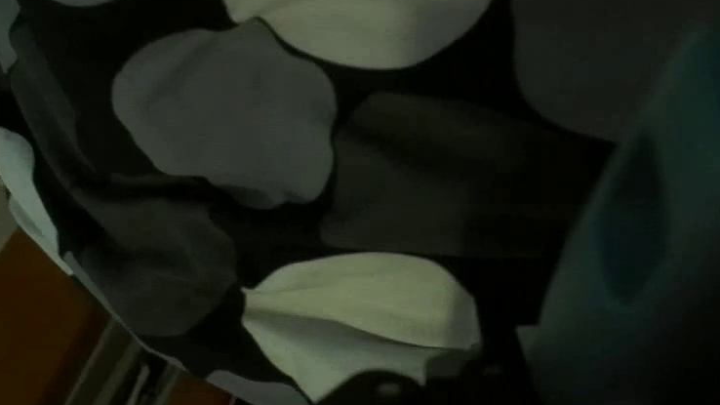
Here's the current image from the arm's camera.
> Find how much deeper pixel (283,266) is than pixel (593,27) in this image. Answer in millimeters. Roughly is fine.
About 101 mm
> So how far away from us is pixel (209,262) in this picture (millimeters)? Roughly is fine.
About 315 mm
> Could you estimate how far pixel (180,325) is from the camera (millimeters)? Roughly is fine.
About 349 mm
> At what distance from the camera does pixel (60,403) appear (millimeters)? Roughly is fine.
About 446 mm
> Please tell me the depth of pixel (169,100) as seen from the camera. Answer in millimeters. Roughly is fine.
About 272 mm
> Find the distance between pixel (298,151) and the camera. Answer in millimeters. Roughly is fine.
About 273 mm
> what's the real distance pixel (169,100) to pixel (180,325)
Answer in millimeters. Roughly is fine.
About 125 mm
